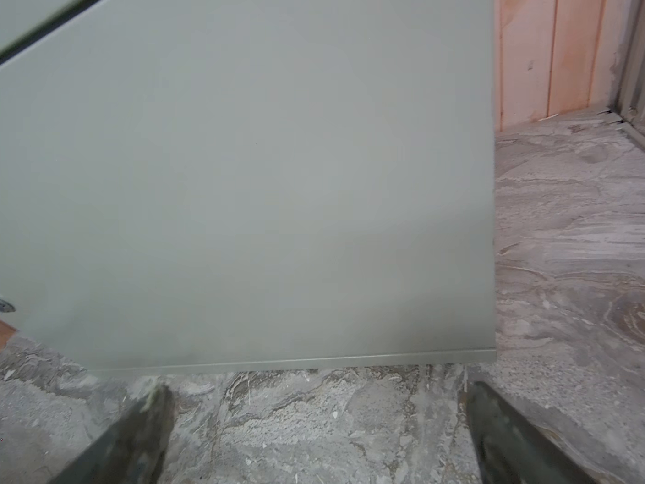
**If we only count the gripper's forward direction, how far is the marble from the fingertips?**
The marble: 0.105 m.

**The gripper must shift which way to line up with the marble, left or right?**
Confirmed: right.

